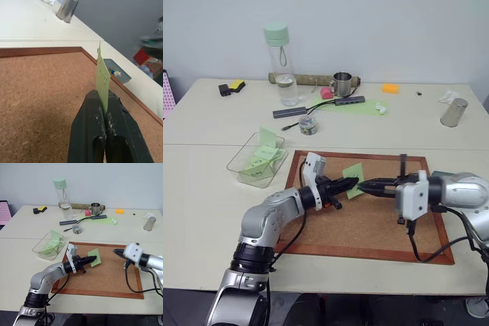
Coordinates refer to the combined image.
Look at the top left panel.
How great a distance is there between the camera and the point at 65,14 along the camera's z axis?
47.9cm

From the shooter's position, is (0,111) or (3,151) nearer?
(3,151)

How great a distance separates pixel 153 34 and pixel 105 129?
0.154m

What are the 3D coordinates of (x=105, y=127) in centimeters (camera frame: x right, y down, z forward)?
(1.1, 2.1, 6.1)

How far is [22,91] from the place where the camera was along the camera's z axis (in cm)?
15.0

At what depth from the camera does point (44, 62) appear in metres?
0.214

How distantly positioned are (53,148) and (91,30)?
0.578 meters

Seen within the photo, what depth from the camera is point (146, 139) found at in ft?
0.664

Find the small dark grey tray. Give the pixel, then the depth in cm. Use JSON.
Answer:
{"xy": [123, 75], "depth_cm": 40.0}

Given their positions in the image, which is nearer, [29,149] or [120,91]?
[29,149]

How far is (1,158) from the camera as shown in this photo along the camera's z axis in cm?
9.8

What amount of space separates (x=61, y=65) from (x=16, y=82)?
0.296 ft

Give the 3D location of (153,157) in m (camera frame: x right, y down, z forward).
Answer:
(0.100, 0.106, 0.178)

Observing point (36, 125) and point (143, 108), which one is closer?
point (36, 125)

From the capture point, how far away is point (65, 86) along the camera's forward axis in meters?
0.195

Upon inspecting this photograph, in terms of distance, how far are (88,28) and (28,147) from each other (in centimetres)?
59.9

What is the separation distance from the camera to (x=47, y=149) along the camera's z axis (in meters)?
0.118

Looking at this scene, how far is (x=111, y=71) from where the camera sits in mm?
359
